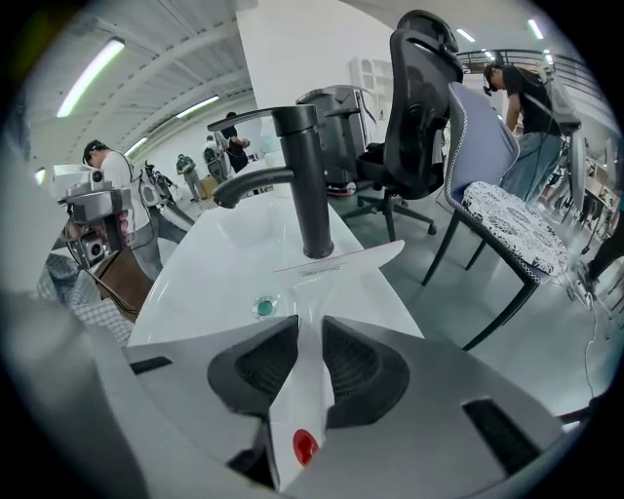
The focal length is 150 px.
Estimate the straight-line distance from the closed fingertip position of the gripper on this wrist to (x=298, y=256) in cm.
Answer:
12.1

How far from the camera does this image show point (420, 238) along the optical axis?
80.9 cm

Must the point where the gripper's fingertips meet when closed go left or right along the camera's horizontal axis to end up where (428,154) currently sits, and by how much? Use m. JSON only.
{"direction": "right", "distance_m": 0.501}

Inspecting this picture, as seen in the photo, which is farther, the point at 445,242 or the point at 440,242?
the point at 440,242

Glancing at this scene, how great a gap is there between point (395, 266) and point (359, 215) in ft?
1.441

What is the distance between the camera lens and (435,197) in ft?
3.709

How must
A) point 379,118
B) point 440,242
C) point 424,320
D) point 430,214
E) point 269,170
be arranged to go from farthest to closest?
1. point 379,118
2. point 430,214
3. point 440,242
4. point 424,320
5. point 269,170

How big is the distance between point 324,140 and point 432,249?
4.038 feet

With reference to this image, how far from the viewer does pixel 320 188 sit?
0.495 ft

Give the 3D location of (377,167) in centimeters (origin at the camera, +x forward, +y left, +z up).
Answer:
(60.0, -30.1, 36.4)

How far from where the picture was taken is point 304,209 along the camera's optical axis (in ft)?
0.541

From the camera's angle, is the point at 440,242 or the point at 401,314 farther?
the point at 440,242

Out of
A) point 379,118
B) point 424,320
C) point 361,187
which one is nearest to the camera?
point 424,320

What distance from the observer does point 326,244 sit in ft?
0.649

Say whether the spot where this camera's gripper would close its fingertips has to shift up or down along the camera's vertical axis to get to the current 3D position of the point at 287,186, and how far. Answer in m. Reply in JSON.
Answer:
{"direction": "up", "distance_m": 0.222}

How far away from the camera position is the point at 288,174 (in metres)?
0.138

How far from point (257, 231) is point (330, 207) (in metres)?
0.246

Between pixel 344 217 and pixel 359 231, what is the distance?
6.12 inches

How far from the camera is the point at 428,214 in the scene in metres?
0.964

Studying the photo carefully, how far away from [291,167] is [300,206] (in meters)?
0.044

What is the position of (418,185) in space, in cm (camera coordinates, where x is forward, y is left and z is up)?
(55.3, -47.8, 27.3)

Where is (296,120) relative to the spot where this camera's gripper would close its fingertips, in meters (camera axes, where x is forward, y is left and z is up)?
(0.000, 0.007, 0.165)

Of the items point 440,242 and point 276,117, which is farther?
point 440,242

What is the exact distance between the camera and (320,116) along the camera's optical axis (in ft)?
3.400

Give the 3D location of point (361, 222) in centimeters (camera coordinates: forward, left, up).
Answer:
(102.0, -34.9, 16.8)

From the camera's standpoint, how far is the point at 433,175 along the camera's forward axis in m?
0.532

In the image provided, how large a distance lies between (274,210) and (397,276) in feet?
2.099
